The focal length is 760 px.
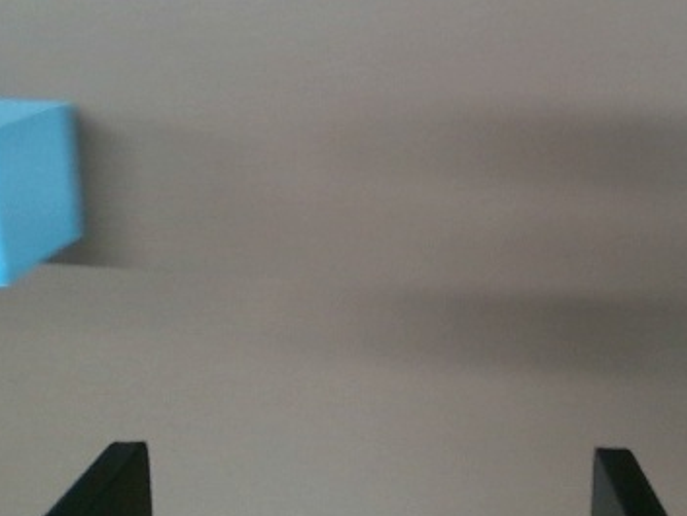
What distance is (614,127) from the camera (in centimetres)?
29.5

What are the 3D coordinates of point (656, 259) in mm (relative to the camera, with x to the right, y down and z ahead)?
(135, 1, 312)

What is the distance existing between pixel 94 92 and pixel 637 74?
8.85 inches

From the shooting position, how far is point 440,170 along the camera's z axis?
313 mm

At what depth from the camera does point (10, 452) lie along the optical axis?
39.8 cm

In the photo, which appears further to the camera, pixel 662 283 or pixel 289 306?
pixel 289 306

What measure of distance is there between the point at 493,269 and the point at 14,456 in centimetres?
25.4

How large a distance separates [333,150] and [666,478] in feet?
0.716

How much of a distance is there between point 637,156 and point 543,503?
0.572 ft

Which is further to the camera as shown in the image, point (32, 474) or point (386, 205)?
point (32, 474)

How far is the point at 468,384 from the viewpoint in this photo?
34.7cm

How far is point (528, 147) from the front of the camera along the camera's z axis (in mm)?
303

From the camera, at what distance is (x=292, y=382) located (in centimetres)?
36.1

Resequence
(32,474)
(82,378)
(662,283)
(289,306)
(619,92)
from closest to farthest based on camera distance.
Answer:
(619,92) → (662,283) → (289,306) → (82,378) → (32,474)

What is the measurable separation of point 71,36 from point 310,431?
205 mm

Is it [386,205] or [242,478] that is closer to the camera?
[386,205]

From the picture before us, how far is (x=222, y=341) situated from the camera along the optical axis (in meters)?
0.358

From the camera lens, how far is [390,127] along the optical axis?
0.310 metres

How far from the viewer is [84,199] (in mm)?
343

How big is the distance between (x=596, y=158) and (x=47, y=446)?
29.5 centimetres

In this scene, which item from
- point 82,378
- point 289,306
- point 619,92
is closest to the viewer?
point 619,92

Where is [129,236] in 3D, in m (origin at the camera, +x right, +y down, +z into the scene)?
(-0.094, -0.010, 0.346)

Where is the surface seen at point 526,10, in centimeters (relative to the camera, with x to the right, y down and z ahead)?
(7.2, -9.7, 28.4)
